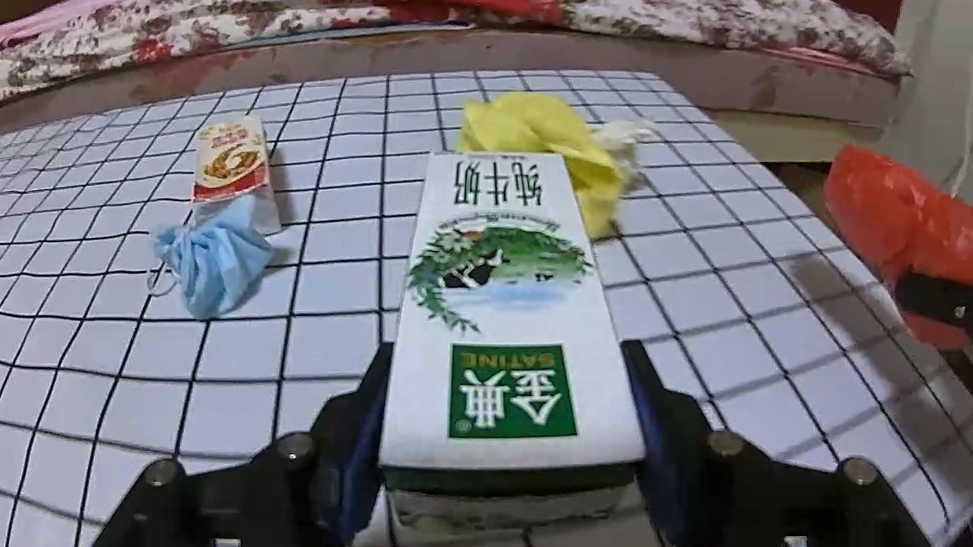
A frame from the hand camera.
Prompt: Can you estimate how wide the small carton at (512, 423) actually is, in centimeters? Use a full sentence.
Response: The width across the small carton at (512, 423) works out to 5.1 centimeters.

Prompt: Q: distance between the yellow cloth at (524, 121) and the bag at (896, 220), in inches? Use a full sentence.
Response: From the yellow cloth at (524, 121) to the bag at (896, 220) it is 7.8 inches.

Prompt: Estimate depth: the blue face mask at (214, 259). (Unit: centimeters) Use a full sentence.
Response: In this image, the depth of the blue face mask at (214, 259) is roughly 20.7 centimeters.

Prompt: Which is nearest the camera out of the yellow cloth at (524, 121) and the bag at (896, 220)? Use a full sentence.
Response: From the camera's viewpoint, the closer of the yellow cloth at (524, 121) and the bag at (896, 220) is the bag.

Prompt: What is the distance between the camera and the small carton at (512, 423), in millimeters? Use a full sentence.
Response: The small carton at (512, 423) has a depth from the camera of 89 millimeters.

